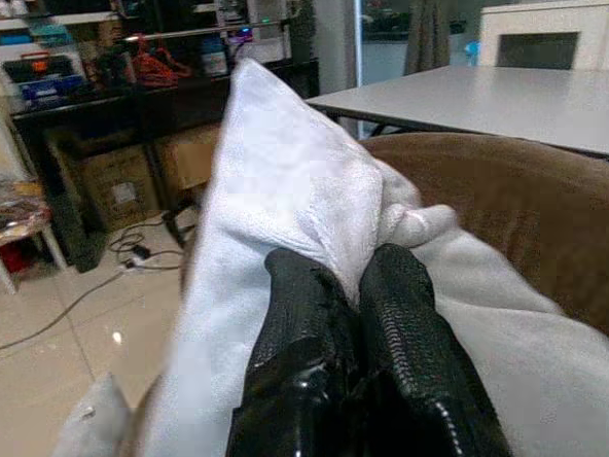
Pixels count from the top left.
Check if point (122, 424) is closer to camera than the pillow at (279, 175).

nope

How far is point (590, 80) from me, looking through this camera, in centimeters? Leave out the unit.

99.3

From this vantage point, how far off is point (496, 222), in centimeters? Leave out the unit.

58.5

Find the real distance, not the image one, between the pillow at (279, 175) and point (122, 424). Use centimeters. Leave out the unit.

78.5

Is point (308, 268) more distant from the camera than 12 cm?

nope

